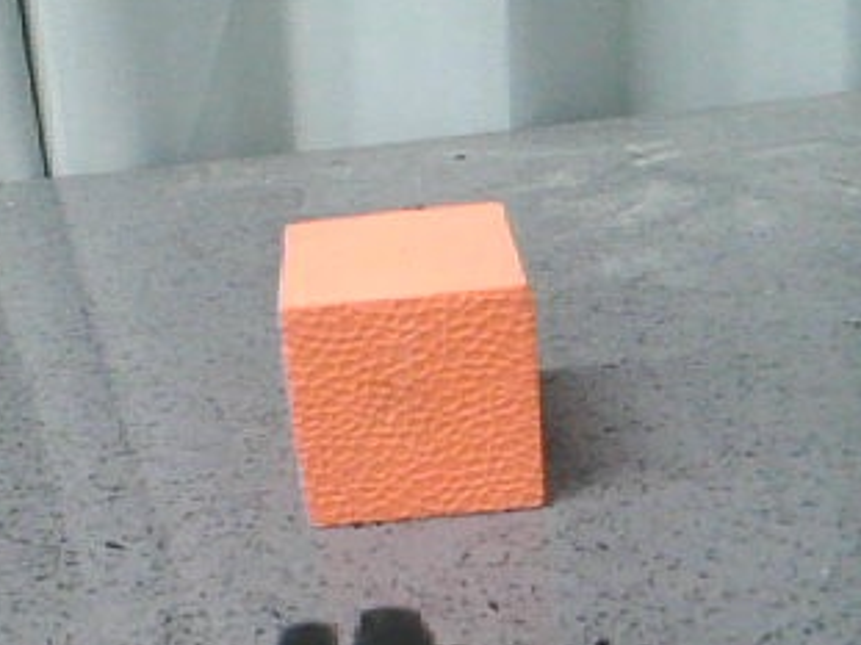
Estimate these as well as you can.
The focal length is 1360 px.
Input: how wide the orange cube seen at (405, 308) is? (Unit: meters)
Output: Somewhere near 0.059 metres.
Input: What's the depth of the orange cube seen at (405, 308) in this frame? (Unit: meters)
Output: Somewhere near 0.313 metres.
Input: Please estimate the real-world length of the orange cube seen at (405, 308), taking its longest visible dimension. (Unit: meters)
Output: My estimate is 0.083 metres.
